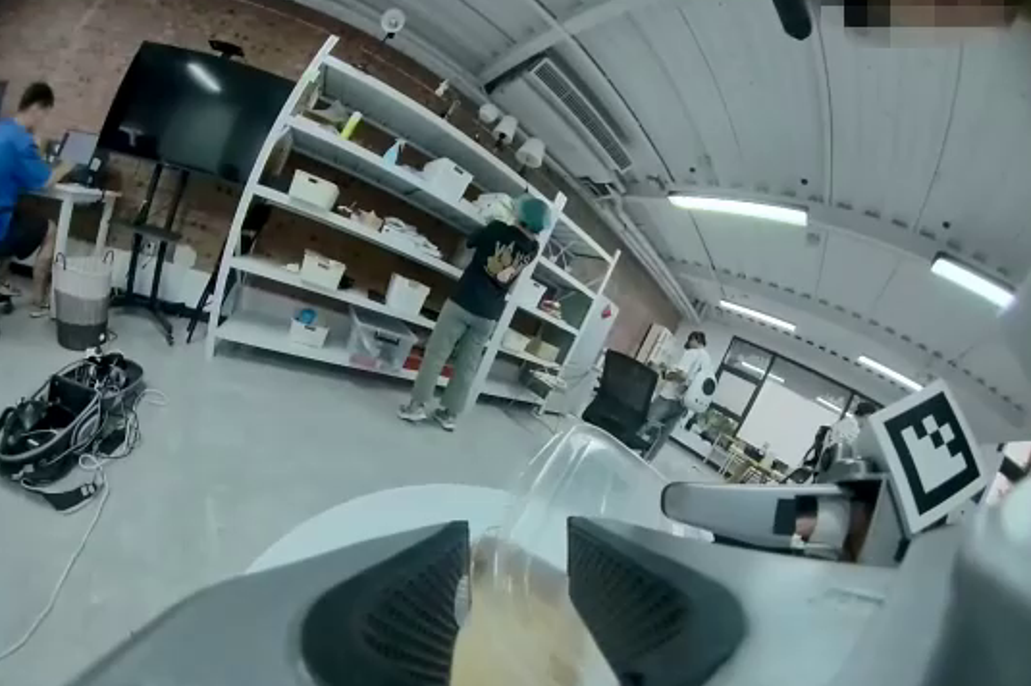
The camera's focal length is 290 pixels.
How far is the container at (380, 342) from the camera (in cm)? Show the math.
Real size: about 43.1 cm
Edges: (348, 335), (410, 351)
Size in pixels = sqrt((410 - 348)^2 + (351 - 335)^2) = 64 px
Distance from the camera = focal length * real size / size in pixels = 290 * 43.1 / 64 = 195.3 cm
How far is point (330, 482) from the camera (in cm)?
110.2
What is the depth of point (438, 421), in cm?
205.5
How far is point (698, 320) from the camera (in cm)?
548.8
